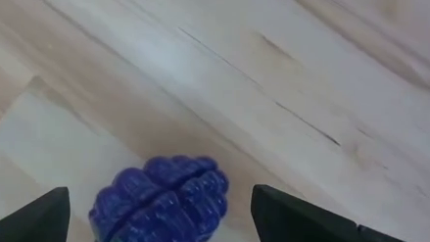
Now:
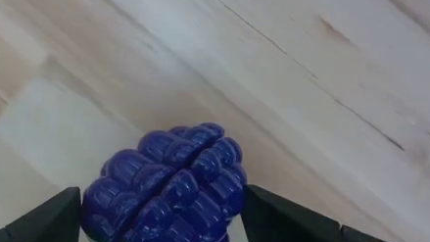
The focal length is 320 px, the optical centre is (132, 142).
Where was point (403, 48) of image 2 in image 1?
[334, 59]
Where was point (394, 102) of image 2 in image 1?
[329, 105]
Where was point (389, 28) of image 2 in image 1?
[322, 43]
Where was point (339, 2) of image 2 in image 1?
[279, 22]
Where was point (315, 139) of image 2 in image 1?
[263, 139]
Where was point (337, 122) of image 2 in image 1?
[281, 124]
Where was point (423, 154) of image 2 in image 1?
[356, 149]
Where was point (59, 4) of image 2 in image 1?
[43, 32]
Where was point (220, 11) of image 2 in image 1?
[179, 33]
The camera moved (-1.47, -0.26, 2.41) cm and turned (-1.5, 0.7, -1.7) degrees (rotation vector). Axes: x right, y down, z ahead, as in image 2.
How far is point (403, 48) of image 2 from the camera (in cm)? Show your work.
Match in image 1: (334, 59)
Lens distortion: small
Corrected for the turn = (334, 59) rotated by (1.5, -0.7, 1.7) degrees = (332, 57)
Shift in x = 332 − 403 = -71 px
Pixels from centre = 332 − 132 = 200 px
Depth = (focal length × move right − pixels from centre × move ahead) / shift = (320 × (-1.47) − 200 × 2.41) / (-71) = (-470.4 − 482) / (-71) = -952.4 / (-71) = 13.4 cm
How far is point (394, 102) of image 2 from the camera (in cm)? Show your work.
Match in image 1: (329, 105)
Lens distortion: small
Corrected for the turn = (329, 105) rotated by (1.5, -0.7, 1.7) degrees = (325, 103)
Shift in x = 325 − 394 = -69 px
Pixels from centre = 325 − 132 = 193 px
Depth = (focal length × move right − pixels from centre × move ahead) / shift = (320 × (-1.47) − 193 × 2.41) / (-69) = (-470.4 − 465.13) / (-69) = -935.53 / (-69) = 13.6 cm
